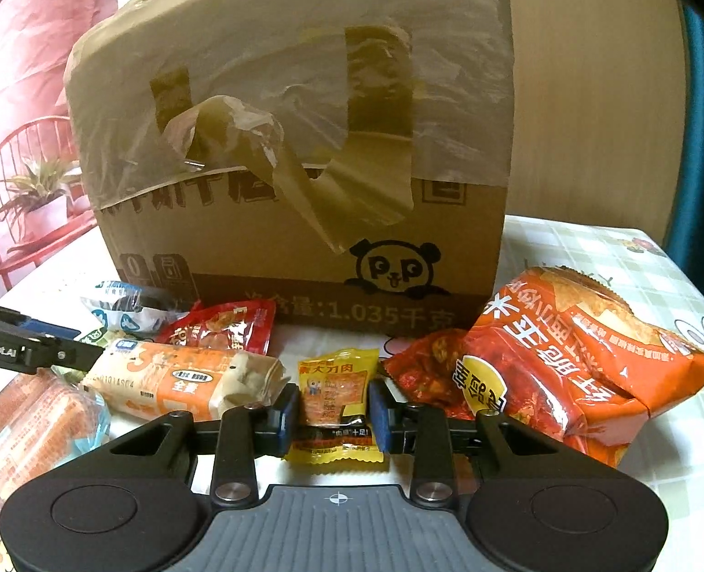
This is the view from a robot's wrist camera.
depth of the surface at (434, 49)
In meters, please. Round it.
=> I'd say 0.12 m.
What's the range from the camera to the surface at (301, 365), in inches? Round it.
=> The camera is 6 in from the surface at (301, 365).
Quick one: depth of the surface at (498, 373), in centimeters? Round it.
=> 12 cm, roughly.
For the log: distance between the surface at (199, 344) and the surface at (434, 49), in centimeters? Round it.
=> About 21 cm, straight-line.
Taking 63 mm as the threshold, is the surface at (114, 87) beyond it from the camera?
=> Yes
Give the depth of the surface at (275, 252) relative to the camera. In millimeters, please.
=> Close to 199 mm.
